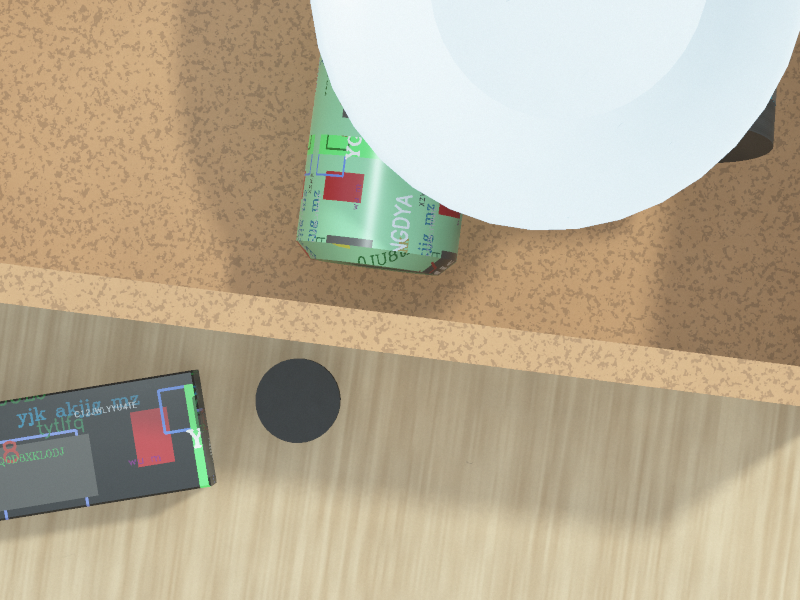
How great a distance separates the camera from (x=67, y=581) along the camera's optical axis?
1.139 m

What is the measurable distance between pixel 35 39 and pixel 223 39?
0.073m

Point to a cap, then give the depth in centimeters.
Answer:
(297, 400), 112.1 centimeters

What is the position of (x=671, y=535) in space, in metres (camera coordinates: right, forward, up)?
(0.106, 1.139, -0.092)

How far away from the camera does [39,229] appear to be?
113.8 cm

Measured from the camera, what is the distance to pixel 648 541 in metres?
1.139

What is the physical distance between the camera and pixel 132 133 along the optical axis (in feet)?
3.736

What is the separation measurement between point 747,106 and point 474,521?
0.737 feet

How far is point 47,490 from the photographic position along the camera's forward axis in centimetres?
110.4

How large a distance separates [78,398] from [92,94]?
4.82 inches

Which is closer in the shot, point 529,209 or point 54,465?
point 529,209

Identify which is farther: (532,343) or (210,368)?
(210,368)

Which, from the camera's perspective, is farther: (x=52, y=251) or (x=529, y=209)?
(x=52, y=251)

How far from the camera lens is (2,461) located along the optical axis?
3.622 ft

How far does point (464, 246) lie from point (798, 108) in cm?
14.1

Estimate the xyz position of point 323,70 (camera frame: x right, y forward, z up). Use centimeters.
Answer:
(-2.9, 109.6, 8.6)

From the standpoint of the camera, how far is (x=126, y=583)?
3.736ft

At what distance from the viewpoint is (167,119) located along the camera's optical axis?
1.139 meters
